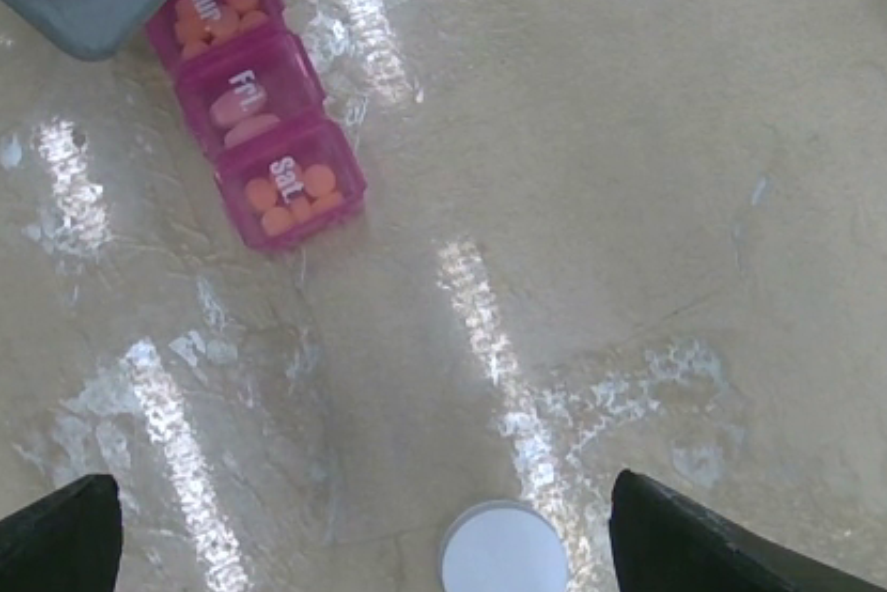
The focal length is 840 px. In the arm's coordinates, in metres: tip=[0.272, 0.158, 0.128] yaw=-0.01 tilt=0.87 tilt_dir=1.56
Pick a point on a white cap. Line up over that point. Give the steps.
White cap: pixel (505, 561)
Where the gripper would land: (369, 447)
Gap right in the picture ≈ 0.041 m
Gap up in the picture ≈ -0.034 m
Picture right, in the arm's axes = (cos(yaw), sin(yaw)) = (cos(-0.01), sin(-0.01)) = (1.000, -0.010)
Picture up, in the arm's axes = (-sin(yaw), cos(yaw)) = (0.010, 1.000)
Move = gap right × picture right + gap up × picture up = 0.041 × (1.000, -0.010) + (-0.034) × (0.010, 1.000) = (0.041, -0.034) m
New position = tip + move = (0.272, 0.158) + (0.041, -0.034) = (0.313, 0.124) m
Distance to move = √(0.041² + (-0.034)²) = 0.053 m
Lined up already (within 0.02 m)? 0.053 ≥ 0.02, so no
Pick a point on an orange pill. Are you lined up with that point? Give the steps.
Orange pill: pixel (319, 180)
Where the gripper would land: (369, 447)
Gap right in the picture ≈ -0.015 m
Gap up in the picture ≈ 0.080 m
Picture right, in the arm's axes = (cos(yaw), sin(yaw)) = (cos(-0.01), sin(-0.01)) = (1.000, -0.010)
Picture up, in the arm's axes = (-sin(yaw), cos(yaw)) = (0.010, 1.000)
Move = gap right × picture right + gap up × picture up = -0.015 × (1.000, -0.010) + 0.080 × (0.010, 1.000) = (-0.014, 0.080) m
New position = tip + move = (0.272, 0.158) + (-0.014, 0.080) = (0.258, 0.238) m
Distance to move = √((-0.014)² + 0.080²) = 0.081 m
Lined up (within 0.02 m)? 0.081 ≥ 0.02, so no
